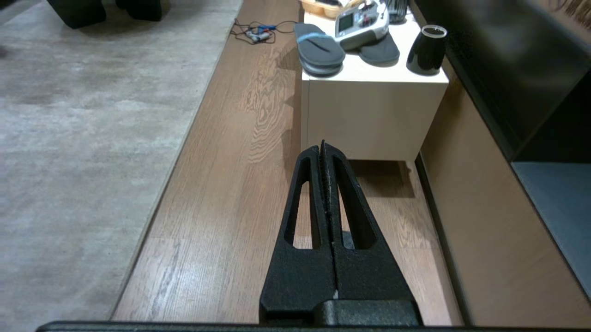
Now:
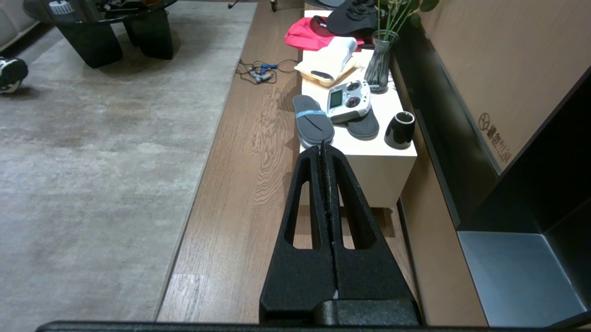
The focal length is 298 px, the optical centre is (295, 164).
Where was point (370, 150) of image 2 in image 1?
[389, 77]
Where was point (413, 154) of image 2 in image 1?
[444, 80]
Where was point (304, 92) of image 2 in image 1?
[306, 21]
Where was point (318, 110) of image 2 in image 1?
[325, 35]
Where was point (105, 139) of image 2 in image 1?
[79, 97]
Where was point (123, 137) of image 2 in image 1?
[100, 95]
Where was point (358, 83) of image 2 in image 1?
[373, 3]
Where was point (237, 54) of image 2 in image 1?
[232, 16]
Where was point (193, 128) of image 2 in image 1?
[180, 86]
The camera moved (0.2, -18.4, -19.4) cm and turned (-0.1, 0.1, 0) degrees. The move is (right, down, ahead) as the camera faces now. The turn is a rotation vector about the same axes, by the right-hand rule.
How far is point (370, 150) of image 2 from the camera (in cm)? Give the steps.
In image 1: (389, 77)
Lens distortion: small
With the camera's turn undone = (389, 77) rotated by (0.1, -0.1, 0) degrees = (388, 76)
Disparity in y = 76 - 150 = -74 px
Pixels from centre = 76 - 164 = -88 px
Depth = (focal length * move down - pixels from centre * move ahead) / disparity = (298 * (-18.4) - (-88) * (-19.4)) / (-74) = (-5483.2 - 1707.2) / (-74) = -7190.4 / (-74) = 97.2 cm
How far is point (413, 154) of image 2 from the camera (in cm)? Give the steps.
In image 1: (444, 80)
Lens distortion: small
With the camera's turn undone = (444, 80) rotated by (0.1, -0.1, 0) degrees = (443, 80)
Disparity in y = 80 - 154 = -74 px
Pixels from centre = 80 - 164 = -84 px
Depth = (focal length * move down - pixels from centre * move ahead) / disparity = (298 * (-18.4) - (-84) * (-19.4)) / (-74) = (-5483.2 - 1629.6) / (-74) = -7112.8 / (-74) = 96.1 cm
